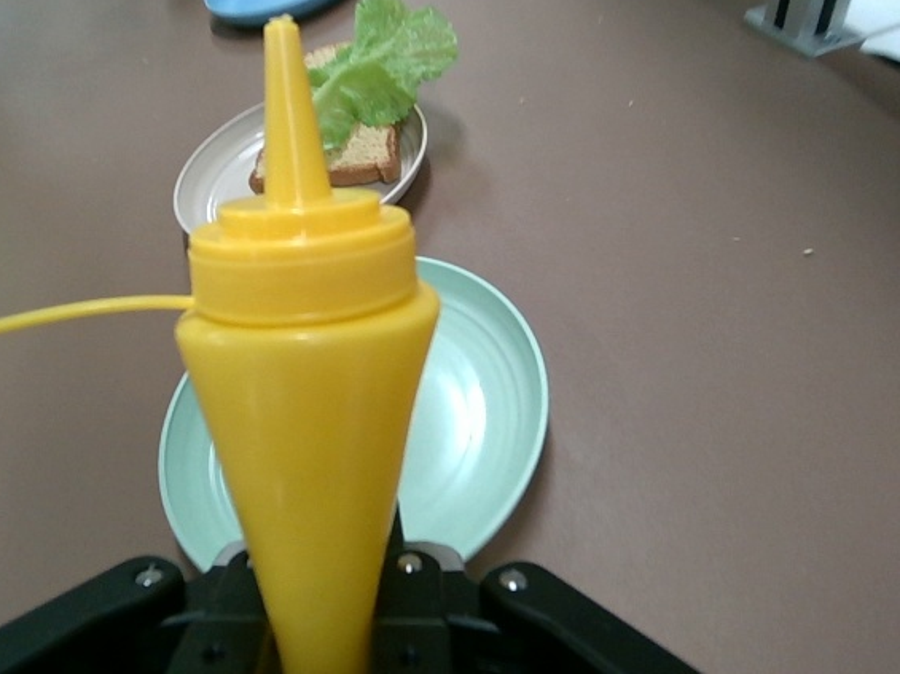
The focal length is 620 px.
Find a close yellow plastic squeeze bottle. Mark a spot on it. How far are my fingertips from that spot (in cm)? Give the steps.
Where the fingertips would meet: pixel (353, 518), depth ≈ 16.4 cm
Close yellow plastic squeeze bottle: pixel (303, 335), depth ≈ 8.5 cm
Ahead = object depth − fingertip depth = 8.5 − 16.4 = -7.9 cm
Right of the fingertips ≈ -0.2 cm
Down from the fingertips ≈ -5.4 cm
Total distance = √(ahead² + right² + down²) = √((-7.9)² + (-0.2)² + (-5.4)²) = 9.6 cm
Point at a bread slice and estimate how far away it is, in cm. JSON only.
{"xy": [370, 155], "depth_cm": 44.2}
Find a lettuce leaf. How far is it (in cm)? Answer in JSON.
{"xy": [402, 48], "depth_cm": 44.7}
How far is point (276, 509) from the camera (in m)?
0.095
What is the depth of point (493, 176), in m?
0.435
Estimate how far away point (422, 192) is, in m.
0.442
